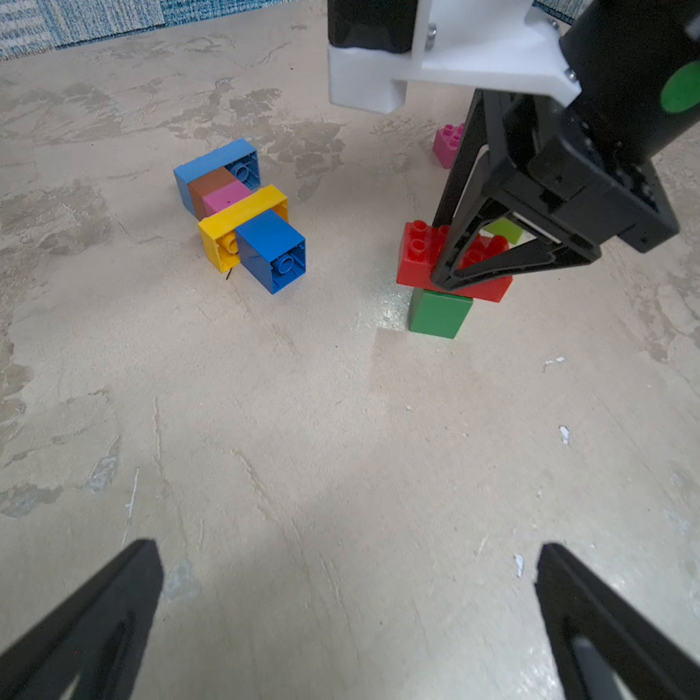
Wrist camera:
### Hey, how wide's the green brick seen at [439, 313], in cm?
Roughly 3.6 cm.

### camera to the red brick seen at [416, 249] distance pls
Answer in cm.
Roughly 22.6 cm.

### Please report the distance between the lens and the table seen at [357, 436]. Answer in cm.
Roughly 22.2 cm.

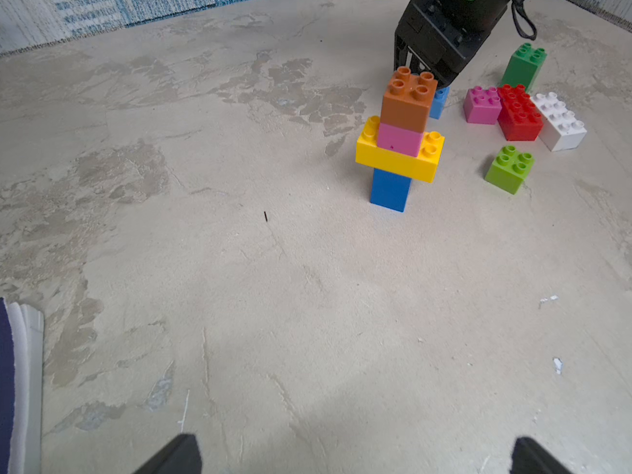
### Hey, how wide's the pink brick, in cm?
Roughly 4.0 cm.

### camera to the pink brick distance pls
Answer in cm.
Roughly 34.5 cm.

